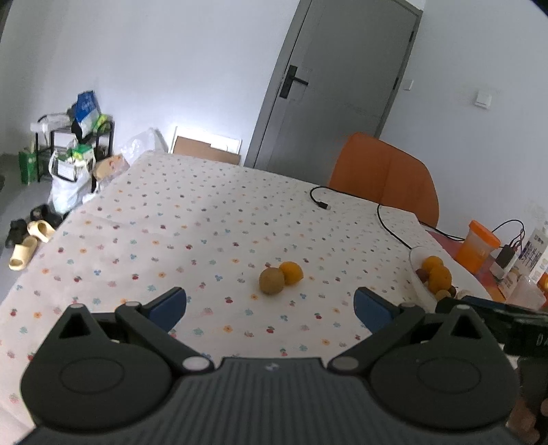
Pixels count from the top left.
1. To group a napkin with the white plate at [463, 280], which side of the photo, right or left, should it be placed on?
A) right
B) left
A) right
2. If the left and right halves of the photo were swapped, would the part of the white plate at [463, 280] end up in the right half?
A) no
B) yes
A) no
